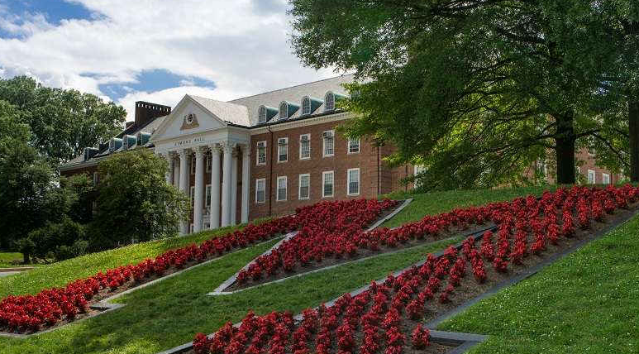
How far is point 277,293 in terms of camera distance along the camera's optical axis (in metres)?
11.7

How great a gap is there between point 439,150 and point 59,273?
45.0 ft

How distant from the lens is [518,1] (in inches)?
829

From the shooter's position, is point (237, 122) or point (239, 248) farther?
point (237, 122)

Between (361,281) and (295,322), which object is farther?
(361,281)

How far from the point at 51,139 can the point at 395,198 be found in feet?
207

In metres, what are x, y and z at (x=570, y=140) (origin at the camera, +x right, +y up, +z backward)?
(8.78, 1.28, -23.01)

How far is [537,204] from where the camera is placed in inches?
539

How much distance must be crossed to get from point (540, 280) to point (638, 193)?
5042mm

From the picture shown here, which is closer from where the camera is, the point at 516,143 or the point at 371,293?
the point at 371,293

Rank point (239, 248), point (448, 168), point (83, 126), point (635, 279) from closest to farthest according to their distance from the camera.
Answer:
1. point (635, 279)
2. point (239, 248)
3. point (448, 168)
4. point (83, 126)

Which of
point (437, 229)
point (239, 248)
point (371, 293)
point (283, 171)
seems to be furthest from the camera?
point (283, 171)

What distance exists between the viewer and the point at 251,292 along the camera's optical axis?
12069 millimetres

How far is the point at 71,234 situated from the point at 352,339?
139 feet

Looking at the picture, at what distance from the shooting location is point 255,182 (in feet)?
172

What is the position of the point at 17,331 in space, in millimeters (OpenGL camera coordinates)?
(-5606, -2867, -12306)

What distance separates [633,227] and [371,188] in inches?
1267

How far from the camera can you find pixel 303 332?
8587 millimetres

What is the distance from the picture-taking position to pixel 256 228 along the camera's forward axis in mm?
17951

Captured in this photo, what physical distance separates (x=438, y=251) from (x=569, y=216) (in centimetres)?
248

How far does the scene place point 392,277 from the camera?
10555 mm

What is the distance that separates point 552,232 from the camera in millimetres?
11088

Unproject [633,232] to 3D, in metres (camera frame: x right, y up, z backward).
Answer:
(5.11, -0.90, -10.68)
